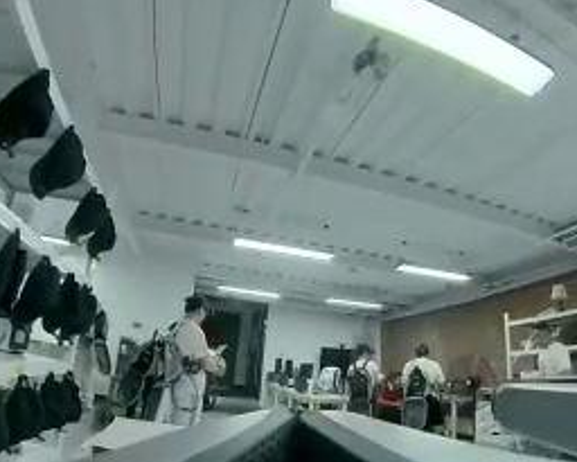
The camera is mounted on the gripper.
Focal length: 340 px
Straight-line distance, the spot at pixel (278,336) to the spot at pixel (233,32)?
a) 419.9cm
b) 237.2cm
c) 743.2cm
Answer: a) 419.9cm
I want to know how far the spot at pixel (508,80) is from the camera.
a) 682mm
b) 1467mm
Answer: b) 1467mm
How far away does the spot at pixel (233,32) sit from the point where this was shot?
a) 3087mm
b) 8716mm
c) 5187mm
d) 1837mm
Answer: d) 1837mm
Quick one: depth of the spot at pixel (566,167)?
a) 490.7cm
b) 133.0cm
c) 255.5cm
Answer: c) 255.5cm
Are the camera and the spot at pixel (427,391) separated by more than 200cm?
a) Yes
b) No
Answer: a) Yes
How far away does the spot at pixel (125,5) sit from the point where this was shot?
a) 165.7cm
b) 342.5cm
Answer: a) 165.7cm
